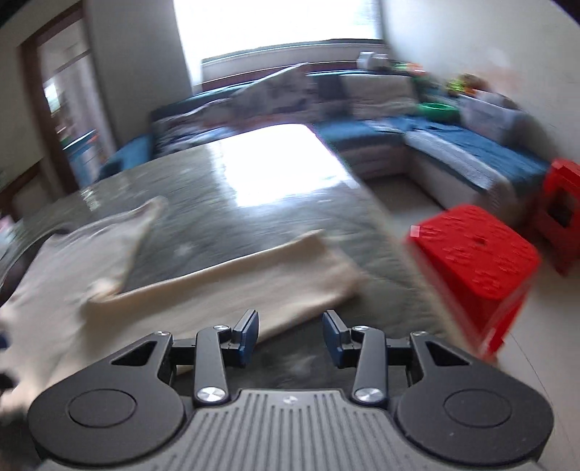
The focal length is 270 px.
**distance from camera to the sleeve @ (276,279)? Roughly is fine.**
23 cm

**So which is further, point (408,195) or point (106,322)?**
point (408,195)

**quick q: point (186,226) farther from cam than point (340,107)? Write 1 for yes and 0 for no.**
0

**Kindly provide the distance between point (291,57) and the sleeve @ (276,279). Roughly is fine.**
280 cm

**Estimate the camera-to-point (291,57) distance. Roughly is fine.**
222 cm

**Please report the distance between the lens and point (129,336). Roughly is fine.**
20 cm

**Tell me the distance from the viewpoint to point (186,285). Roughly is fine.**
23 cm

